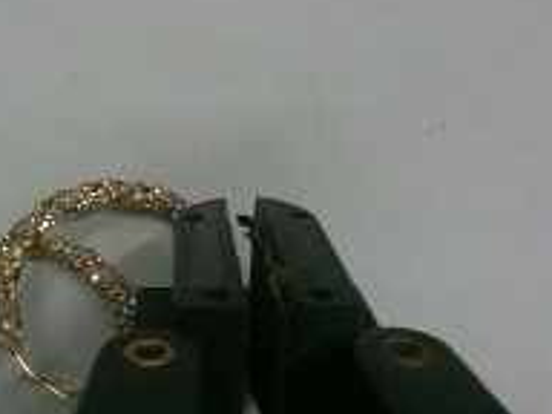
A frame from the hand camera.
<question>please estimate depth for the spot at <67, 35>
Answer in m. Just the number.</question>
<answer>0.140</answer>
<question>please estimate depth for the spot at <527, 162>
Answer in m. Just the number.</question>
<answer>0.141</answer>
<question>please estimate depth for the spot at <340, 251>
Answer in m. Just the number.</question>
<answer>0.123</answer>
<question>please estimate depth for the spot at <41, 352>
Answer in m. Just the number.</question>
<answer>0.103</answer>
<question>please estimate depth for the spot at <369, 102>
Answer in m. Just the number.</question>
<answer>0.143</answer>
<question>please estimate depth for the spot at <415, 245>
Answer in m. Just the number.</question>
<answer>0.127</answer>
